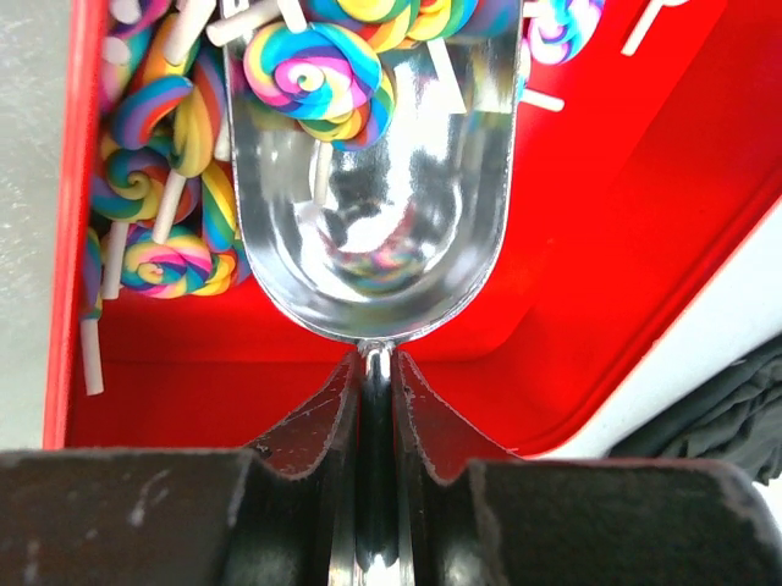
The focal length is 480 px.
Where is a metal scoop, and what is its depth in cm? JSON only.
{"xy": [375, 267], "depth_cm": 12.1}
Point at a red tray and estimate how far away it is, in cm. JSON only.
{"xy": [642, 183], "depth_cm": 18.7}
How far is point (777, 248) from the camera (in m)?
0.32
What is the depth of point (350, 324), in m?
0.12
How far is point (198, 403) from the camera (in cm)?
16.5
